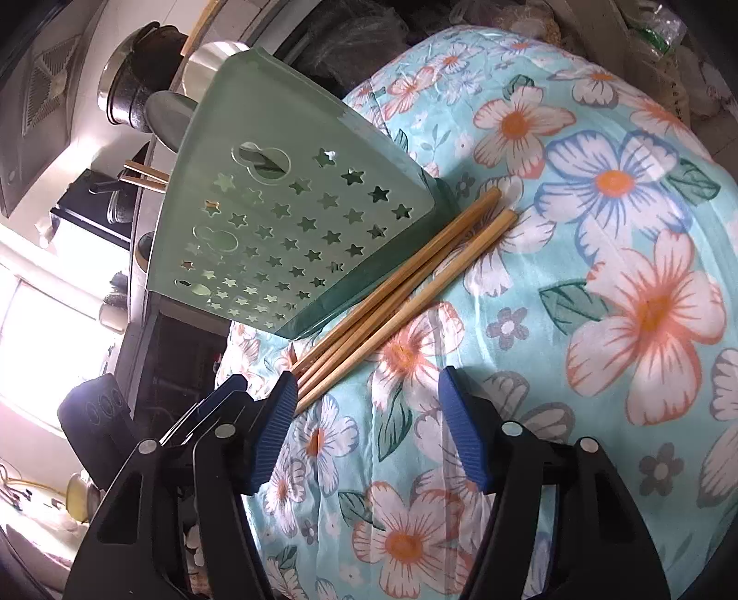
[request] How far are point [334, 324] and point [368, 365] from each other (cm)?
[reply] 4.9 cm
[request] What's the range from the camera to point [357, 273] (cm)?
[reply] 17.9 cm
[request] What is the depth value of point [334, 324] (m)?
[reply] 0.202 m
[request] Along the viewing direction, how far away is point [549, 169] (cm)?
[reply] 10.3 cm
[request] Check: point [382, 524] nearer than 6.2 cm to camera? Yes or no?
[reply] no
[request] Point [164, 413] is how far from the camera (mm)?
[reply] 1078 mm
